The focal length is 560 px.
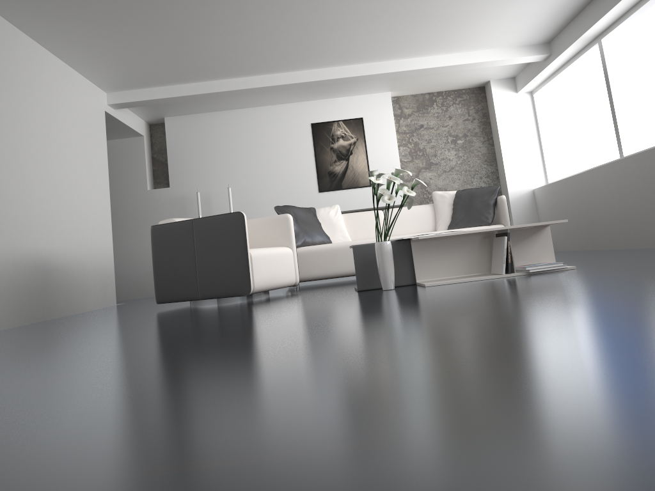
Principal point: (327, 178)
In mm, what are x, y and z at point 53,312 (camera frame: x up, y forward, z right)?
(-1176, 4903, -2386)

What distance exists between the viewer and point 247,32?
549 cm

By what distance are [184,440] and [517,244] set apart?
11.1ft

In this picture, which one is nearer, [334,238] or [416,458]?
[416,458]

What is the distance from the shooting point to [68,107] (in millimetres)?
5678

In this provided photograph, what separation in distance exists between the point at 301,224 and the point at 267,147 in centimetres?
264

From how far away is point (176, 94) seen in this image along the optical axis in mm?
6742

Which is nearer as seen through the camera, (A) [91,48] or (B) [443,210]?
(A) [91,48]

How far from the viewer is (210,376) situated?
1333mm

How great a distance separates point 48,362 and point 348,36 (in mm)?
4611

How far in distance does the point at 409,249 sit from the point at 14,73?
3.57 m

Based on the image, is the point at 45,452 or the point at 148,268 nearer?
the point at 45,452

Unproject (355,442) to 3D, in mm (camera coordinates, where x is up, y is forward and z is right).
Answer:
(-350, 745, 37)

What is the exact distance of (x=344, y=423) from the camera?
2.74 feet

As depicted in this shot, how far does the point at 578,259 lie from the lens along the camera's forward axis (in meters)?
4.60

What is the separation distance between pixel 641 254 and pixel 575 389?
408 cm

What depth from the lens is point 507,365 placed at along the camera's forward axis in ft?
3.59

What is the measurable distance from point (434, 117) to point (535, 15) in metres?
2.64

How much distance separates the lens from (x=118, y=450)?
0.83 m

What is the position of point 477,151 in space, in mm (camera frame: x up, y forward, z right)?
(392, 8243, 2195)

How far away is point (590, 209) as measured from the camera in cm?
623

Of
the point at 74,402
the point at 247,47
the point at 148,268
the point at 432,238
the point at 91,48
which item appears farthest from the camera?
the point at 148,268

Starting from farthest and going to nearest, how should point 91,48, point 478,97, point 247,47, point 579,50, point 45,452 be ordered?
point 478,97
point 579,50
point 247,47
point 91,48
point 45,452
